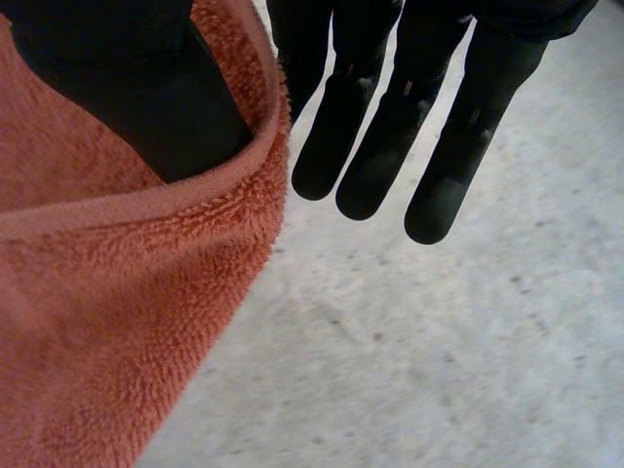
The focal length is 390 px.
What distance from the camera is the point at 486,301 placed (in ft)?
1.765

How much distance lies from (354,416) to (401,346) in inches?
4.07

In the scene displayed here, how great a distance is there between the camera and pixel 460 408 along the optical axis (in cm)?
48.2

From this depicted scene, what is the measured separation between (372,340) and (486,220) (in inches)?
10.23

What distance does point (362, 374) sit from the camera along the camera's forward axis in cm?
46.7

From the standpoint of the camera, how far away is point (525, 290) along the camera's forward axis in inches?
22.01

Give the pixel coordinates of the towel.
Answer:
(97, 323)

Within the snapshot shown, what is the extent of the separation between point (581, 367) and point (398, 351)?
28.3 cm

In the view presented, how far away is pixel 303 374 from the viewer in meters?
0.456

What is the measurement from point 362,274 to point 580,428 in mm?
362

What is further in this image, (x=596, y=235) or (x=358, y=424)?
(x=596, y=235)

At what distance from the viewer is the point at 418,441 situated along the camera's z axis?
458mm

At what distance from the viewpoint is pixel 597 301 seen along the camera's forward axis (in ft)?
1.908

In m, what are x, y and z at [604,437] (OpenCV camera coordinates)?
(0.401, 0.280, 0.516)

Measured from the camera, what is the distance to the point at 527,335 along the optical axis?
53.7 cm

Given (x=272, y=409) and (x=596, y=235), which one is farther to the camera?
(x=596, y=235)

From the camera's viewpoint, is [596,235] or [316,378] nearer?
[316,378]

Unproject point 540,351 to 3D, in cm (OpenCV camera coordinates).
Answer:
(32.6, 16.9, 53.4)
